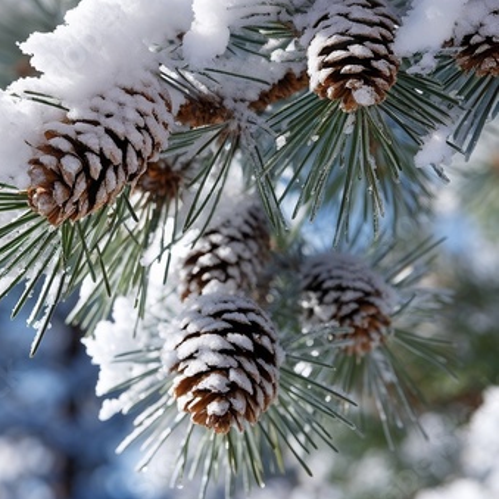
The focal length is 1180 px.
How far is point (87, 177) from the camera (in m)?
0.43
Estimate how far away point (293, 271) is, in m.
0.52
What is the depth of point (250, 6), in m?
0.45
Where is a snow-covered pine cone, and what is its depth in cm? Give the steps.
Pixel: (99, 150)
Edge pixels: (33, 208), (165, 91)
Size in pixels = √((165 - 33)² + (208 - 91)²) = 176 px
Physical size ≈ 6.5 cm
Depth = focal length × physical size / size in pixels = 1180 × 6.5 / 176 = 43.6 cm
